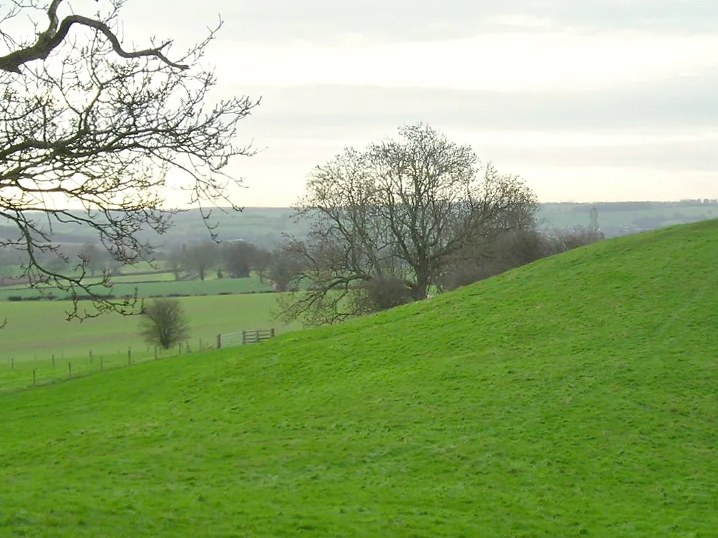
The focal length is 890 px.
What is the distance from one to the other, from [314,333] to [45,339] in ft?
121

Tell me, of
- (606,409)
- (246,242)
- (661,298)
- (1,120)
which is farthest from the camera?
(246,242)

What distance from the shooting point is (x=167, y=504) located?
20073 mm

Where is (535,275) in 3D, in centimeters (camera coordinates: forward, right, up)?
(5000, 1005, -38)

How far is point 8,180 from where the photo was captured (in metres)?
8.83

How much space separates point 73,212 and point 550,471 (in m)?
17.3

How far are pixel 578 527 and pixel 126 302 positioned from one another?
12488 millimetres

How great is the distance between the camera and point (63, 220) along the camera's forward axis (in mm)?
9401

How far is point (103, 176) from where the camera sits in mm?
9104

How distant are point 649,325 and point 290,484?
2160 cm

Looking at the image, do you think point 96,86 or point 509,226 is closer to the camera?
point 96,86

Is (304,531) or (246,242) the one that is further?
(246,242)

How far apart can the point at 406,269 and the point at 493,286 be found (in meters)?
18.1

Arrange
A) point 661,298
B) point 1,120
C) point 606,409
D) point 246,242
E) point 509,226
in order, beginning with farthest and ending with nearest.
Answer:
point 509,226, point 246,242, point 661,298, point 606,409, point 1,120

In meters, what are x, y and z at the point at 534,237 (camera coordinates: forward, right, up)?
(77.33, 15.39, 2.70)

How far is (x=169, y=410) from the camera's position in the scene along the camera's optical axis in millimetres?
35050

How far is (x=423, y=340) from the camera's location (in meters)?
41.4

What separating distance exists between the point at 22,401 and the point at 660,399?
28877mm

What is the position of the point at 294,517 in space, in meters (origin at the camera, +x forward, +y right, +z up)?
(18.81, -1.34, -5.27)

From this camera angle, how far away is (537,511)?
19.9 m

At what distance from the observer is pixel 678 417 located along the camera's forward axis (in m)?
27.6

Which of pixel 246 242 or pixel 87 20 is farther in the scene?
pixel 246 242

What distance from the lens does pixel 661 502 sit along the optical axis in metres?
20.7
